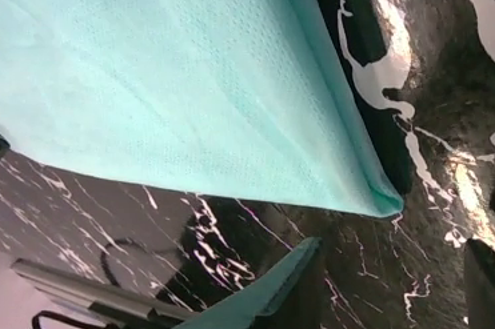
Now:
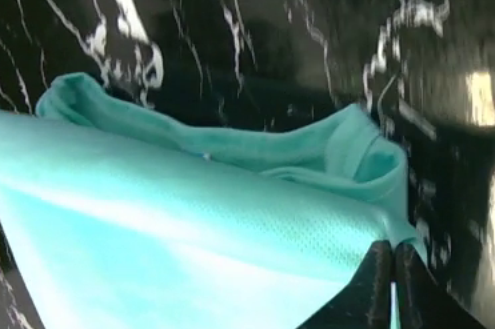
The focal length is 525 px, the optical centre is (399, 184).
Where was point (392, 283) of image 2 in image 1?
on the gripper
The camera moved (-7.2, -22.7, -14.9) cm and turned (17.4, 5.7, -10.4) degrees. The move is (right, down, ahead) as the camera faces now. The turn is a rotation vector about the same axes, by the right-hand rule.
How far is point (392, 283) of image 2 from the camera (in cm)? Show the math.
Match in image 1: it moves with the camera, so can't triangulate
Depth ≈ 11.4 cm
